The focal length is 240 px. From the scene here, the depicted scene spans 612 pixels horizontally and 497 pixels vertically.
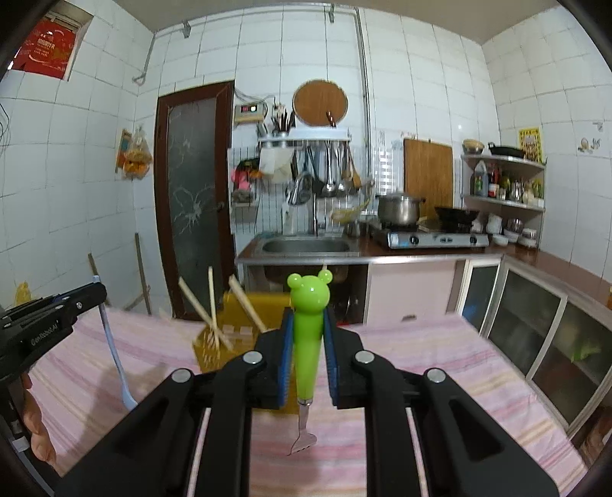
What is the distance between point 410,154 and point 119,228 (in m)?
2.213

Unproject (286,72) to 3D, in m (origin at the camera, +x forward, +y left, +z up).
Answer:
(1.309, 0.143, 1.260)

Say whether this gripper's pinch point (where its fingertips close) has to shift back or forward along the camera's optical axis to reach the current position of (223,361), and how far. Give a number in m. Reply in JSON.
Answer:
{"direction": "forward", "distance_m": 0.138}

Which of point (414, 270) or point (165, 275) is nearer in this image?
point (414, 270)

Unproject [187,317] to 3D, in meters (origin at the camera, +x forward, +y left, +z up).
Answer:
(1.806, 1.036, -0.576)

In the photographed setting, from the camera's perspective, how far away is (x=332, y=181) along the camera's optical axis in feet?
4.684

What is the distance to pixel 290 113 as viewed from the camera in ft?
4.537

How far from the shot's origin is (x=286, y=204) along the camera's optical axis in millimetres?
1494

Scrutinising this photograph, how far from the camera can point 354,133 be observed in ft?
4.723

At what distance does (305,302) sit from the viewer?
110 mm

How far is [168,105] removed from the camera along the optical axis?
52.38 inches

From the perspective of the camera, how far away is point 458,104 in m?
1.362

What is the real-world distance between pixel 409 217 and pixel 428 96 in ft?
3.639

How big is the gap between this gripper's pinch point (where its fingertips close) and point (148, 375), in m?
0.410

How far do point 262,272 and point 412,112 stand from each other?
5.029ft

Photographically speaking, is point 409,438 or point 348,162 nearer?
point 409,438

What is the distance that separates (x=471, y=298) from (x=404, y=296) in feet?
1.564

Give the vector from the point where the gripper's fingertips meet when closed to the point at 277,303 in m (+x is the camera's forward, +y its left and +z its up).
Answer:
(0.197, 0.043, -0.037)

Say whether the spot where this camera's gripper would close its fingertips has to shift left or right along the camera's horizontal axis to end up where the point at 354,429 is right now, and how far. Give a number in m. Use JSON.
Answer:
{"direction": "right", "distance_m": 0.065}

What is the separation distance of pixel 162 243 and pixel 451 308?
2.098 m

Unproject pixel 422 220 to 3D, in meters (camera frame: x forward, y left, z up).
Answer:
(1.514, -0.818, 0.220)

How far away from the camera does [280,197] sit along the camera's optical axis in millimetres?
1537

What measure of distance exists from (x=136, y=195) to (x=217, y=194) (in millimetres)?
750

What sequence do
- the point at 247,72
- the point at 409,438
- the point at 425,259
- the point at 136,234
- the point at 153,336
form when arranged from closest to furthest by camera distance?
the point at 409,438
the point at 153,336
the point at 425,259
the point at 247,72
the point at 136,234

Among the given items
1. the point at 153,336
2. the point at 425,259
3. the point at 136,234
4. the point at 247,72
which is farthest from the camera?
the point at 136,234

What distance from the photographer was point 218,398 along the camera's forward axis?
0.053 meters

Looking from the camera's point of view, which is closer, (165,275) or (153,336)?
(153,336)
